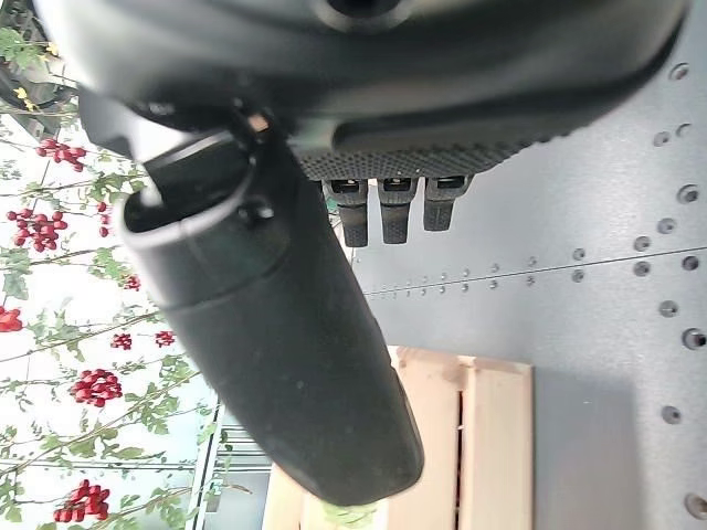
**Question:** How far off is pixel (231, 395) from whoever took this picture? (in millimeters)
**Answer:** ~66 mm

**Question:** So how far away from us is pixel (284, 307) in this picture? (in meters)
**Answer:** ~0.060 m

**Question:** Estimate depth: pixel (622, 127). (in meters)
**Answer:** ~0.263 m

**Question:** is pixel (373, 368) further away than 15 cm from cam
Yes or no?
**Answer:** no

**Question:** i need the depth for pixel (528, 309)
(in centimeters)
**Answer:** ~31.1 cm

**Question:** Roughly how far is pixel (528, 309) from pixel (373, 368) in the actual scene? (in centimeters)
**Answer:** ~28.3 cm

